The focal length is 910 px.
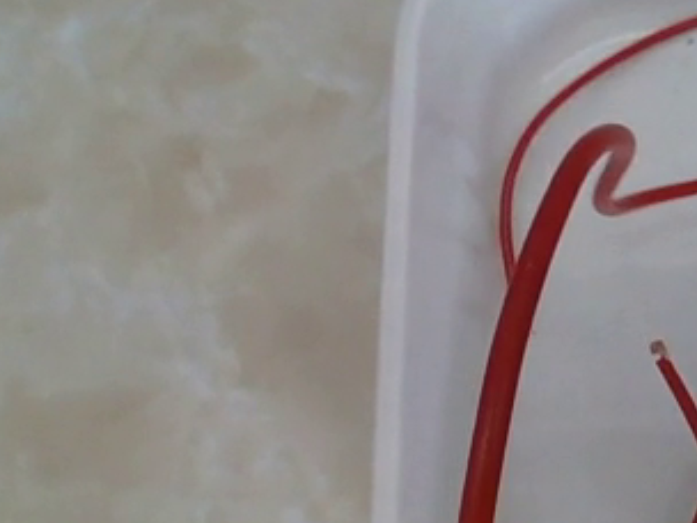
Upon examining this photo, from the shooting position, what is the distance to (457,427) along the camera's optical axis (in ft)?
0.685

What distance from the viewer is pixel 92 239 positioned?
0.297 m

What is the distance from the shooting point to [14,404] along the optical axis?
29.1 cm

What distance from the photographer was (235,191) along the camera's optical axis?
283mm

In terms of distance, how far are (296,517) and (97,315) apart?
0.091 metres

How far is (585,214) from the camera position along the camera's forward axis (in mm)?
237

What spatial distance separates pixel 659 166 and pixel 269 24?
0.134 m

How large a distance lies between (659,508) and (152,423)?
0.146m

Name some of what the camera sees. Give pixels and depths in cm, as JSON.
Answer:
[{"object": "white bin", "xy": [409, 154], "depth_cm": 19.3}]

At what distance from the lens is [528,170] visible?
0.244m

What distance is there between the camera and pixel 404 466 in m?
0.179

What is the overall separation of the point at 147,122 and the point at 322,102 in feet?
0.198

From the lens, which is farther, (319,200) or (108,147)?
(108,147)

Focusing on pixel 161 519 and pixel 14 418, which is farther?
pixel 14 418

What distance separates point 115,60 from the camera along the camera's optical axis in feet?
1.026

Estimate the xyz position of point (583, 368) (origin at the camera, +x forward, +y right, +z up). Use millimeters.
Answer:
(228, 61, -28)

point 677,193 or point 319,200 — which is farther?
point 319,200

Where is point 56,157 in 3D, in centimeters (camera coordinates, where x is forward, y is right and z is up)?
(31.1, -9.5, 3.5)
